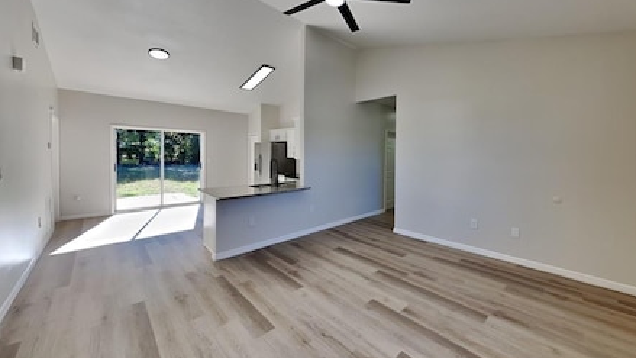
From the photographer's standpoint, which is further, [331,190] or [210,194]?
[331,190]

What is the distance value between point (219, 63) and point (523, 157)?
4829 millimetres

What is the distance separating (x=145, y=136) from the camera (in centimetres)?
662

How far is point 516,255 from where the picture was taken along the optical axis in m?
3.21

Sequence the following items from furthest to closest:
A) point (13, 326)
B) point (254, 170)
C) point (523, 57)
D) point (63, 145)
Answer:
point (254, 170) → point (63, 145) → point (523, 57) → point (13, 326)

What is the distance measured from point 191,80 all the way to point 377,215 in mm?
4458

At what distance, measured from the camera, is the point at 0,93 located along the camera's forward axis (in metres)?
2.46

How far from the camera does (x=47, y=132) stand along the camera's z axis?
4.39 m

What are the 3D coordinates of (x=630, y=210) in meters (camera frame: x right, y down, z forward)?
(3.17, 0.32, 2.42)

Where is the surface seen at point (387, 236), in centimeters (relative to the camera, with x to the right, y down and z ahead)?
(117, 91, 429)

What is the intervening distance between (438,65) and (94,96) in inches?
257

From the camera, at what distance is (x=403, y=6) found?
9.36ft

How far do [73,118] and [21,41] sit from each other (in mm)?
3397

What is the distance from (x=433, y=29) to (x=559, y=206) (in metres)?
2.61

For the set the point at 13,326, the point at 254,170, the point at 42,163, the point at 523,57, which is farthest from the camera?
the point at 254,170

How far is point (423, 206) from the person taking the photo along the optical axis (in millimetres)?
4128

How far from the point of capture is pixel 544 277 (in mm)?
2836

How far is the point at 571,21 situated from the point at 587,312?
2770 mm

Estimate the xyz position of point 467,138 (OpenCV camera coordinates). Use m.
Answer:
(2.12, -0.58, 3.58)

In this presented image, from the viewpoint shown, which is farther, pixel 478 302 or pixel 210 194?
pixel 210 194

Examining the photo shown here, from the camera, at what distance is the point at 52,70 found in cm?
485

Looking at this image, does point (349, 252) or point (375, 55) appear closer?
point (349, 252)

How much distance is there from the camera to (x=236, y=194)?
369cm
